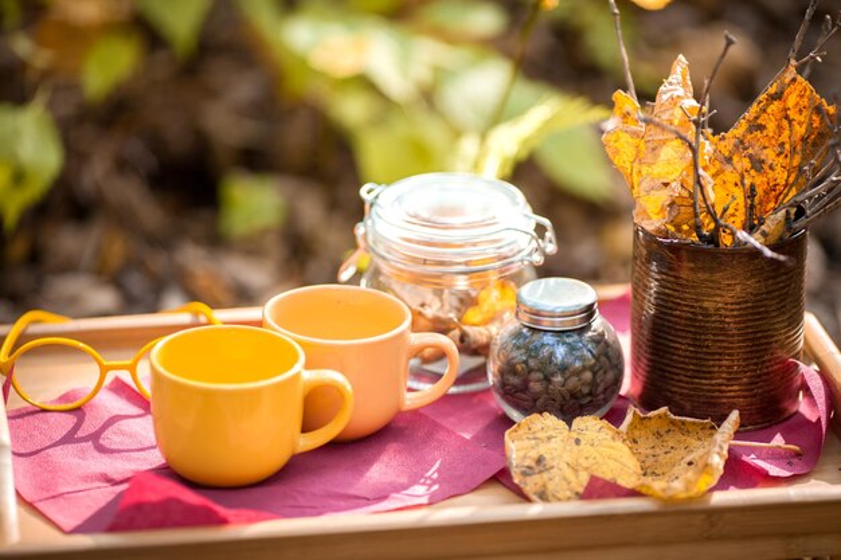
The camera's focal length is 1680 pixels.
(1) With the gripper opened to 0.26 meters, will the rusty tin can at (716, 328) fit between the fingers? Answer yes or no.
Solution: Yes
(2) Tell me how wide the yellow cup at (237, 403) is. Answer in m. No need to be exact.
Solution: ~0.11 meters
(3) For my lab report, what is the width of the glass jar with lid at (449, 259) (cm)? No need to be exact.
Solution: ~13 centimeters
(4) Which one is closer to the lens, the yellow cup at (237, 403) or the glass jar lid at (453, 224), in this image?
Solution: The yellow cup
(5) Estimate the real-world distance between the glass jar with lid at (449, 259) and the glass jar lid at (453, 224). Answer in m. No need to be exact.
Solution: ~0.02 meters
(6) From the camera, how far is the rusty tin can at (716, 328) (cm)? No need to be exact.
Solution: ~94 centimeters
